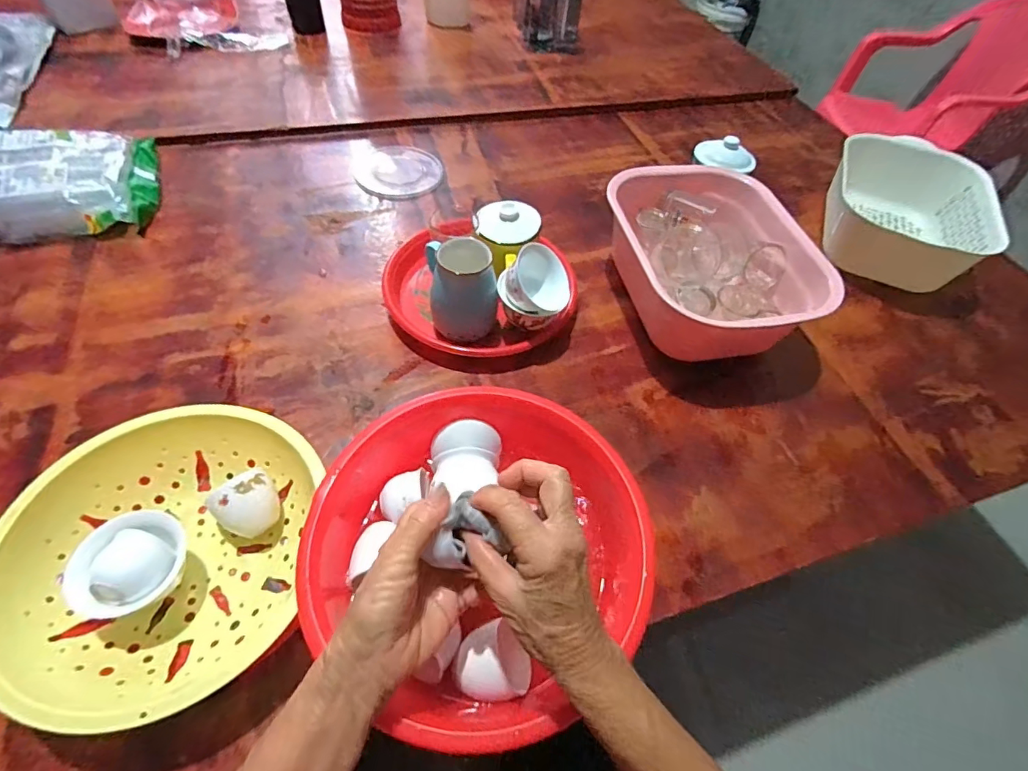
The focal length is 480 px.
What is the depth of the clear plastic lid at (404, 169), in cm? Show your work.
Edge pixels: (352, 172), (444, 172)
Actual span ≈ 15.5 cm
Span in pixels = 444 - 352 = 92 px
Depth = focal length · actual span / span in pixels = 480 · 15.5 / 92 = 80.9 cm
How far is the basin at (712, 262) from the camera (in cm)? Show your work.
Edge pixels: (618, 273), (839, 273)
Actual span ≈ 29.2 cm
Span in pixels = 839 - 618 = 221 px
Depth = focal length · actual span / span in pixels = 480 · 29.2 / 221 = 63.4 cm
